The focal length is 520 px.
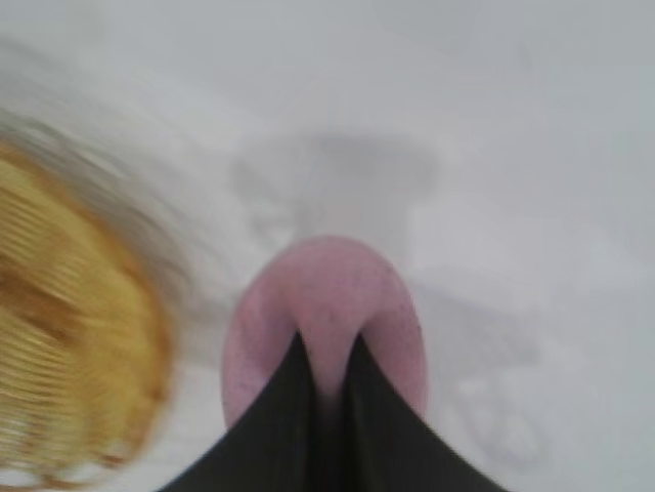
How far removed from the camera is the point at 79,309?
0.757 ft

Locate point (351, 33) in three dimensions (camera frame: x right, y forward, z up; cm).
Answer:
(0.8, 21.6, 8.2)

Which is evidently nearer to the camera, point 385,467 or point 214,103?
point 385,467

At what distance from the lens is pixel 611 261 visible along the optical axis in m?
0.219

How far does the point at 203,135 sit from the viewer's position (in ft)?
0.724

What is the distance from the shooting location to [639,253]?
0.218 meters

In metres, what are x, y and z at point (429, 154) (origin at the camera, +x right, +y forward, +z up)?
(0.041, 0.218, 0.033)

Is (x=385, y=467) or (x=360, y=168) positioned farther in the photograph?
(x=360, y=168)

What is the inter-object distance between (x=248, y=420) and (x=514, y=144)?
173 millimetres

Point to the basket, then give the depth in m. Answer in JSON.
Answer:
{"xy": [72, 339], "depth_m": 0.232}

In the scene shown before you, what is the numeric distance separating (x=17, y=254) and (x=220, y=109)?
10.7 centimetres

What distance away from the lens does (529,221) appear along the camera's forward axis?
0.219 m

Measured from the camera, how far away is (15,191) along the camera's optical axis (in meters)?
0.228

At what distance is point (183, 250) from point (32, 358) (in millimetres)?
80

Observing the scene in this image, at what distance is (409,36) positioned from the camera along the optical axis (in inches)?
8.47

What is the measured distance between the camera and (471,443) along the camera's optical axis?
0.254 m
